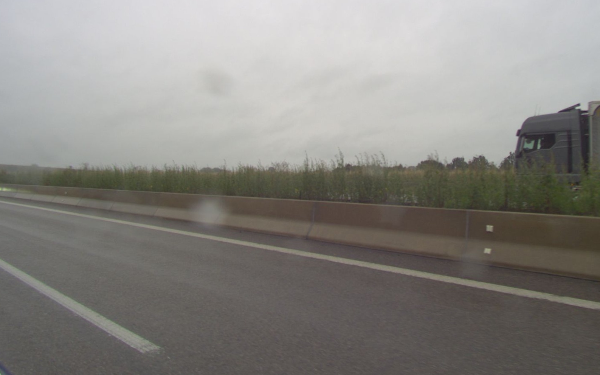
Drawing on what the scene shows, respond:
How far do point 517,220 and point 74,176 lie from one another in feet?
69.9

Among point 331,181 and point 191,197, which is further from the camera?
point 191,197

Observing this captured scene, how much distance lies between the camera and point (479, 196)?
7231mm

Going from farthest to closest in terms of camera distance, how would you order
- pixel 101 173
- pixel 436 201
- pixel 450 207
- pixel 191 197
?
1. pixel 101 173
2. pixel 191 197
3. pixel 436 201
4. pixel 450 207

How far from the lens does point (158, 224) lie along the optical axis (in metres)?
13.1

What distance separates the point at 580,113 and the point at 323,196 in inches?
450

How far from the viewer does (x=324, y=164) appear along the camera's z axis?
10.2m

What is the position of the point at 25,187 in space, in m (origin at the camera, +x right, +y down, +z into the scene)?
(-15.68, -0.04, 25.75)

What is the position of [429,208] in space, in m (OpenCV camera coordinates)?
(2.36, 0.37, 7.52)

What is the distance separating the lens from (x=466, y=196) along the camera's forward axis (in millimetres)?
7189

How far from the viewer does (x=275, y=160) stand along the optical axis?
442 inches

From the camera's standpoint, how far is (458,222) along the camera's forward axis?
6.88 meters

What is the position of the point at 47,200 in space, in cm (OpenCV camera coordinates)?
(-1258, 59, 2246)

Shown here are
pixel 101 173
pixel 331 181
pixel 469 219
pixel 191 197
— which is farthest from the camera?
pixel 101 173

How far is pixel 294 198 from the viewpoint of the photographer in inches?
419

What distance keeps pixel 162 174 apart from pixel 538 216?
45.6 ft

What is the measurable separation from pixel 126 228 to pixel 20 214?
24.7 ft

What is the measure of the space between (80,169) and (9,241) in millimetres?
13818

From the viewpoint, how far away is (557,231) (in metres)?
5.78

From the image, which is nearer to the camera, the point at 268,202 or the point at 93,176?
the point at 268,202

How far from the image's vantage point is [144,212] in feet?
48.1

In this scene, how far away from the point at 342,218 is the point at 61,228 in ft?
27.2

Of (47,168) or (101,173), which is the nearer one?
(101,173)
